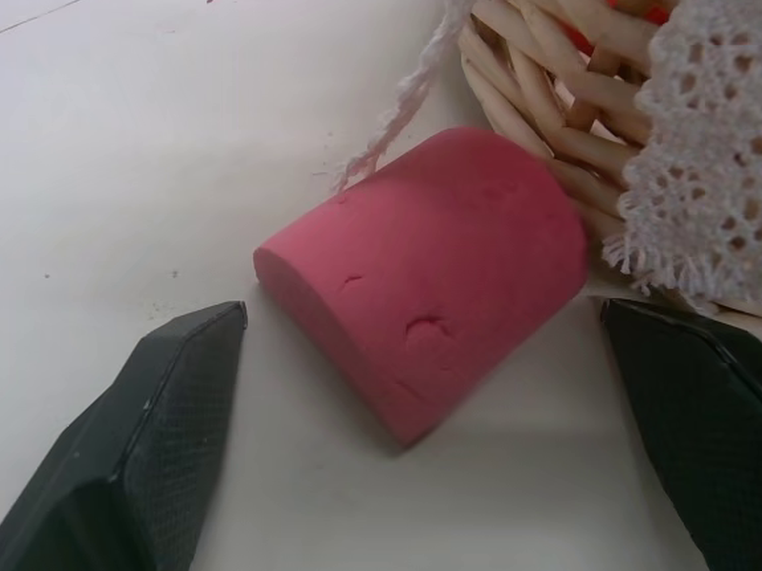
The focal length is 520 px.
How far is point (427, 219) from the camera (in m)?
0.087
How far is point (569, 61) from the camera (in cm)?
9.4
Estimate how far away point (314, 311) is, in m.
0.089
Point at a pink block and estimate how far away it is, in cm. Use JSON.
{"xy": [432, 280], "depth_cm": 8.2}
